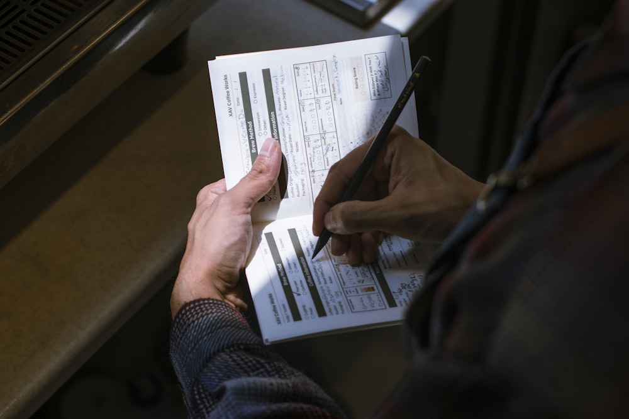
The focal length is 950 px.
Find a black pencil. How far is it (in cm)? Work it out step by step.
Location: (378, 144)
Endpoints: (312, 257), (427, 57)
Size in the image = √((427 − 312)² + (257 − 57)²) = 231 px
True size ≈ 17.7 cm
Depth = focal length × true size ÷ size in the image = 950 × 17.7 ÷ 231 = 72.8 cm
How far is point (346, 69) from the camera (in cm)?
74.5
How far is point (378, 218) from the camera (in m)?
0.708
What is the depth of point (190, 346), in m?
0.674
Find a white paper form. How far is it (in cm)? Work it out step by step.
Location: (311, 143)
Endpoints: (304, 48), (326, 331)
Size in the image = √((326 − 304)² + (331 − 48)²) = 284 px
True size ≈ 22.2 cm
Depth = focal length × true size ÷ size in the image = 950 × 22.2 ÷ 284 = 74.3 cm
